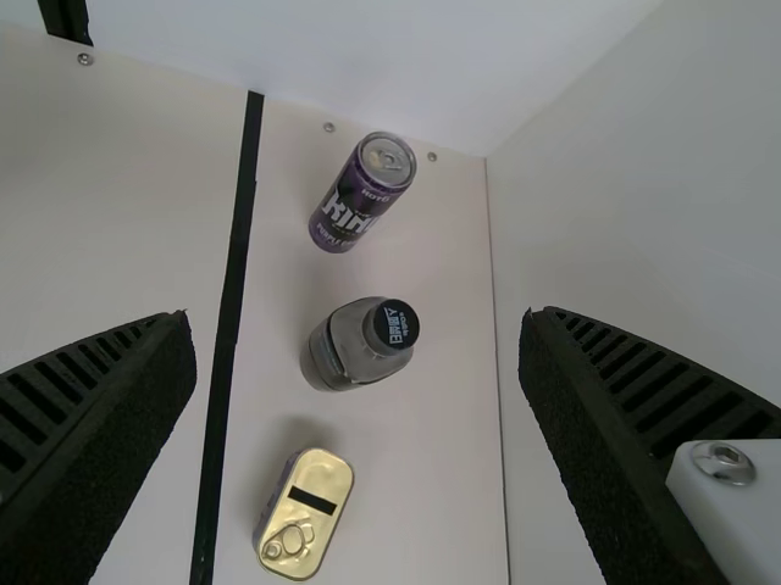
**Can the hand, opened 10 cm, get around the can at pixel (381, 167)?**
Yes.

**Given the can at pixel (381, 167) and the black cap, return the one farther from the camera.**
The can.

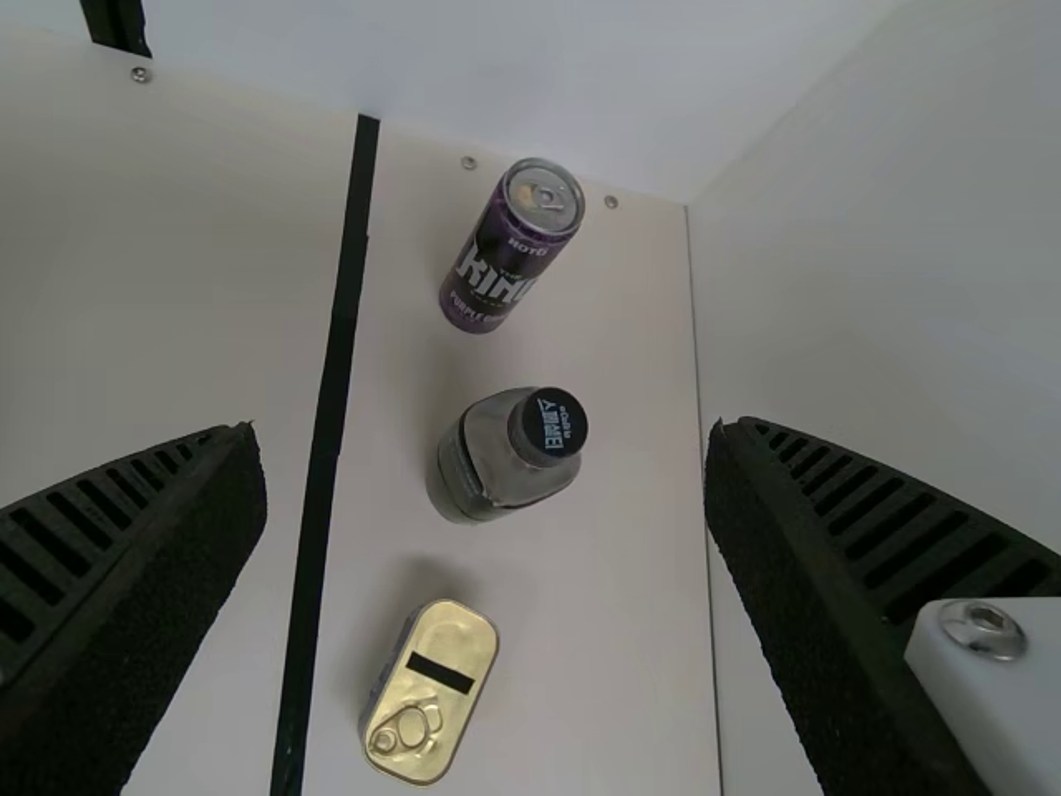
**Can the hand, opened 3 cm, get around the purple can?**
No.

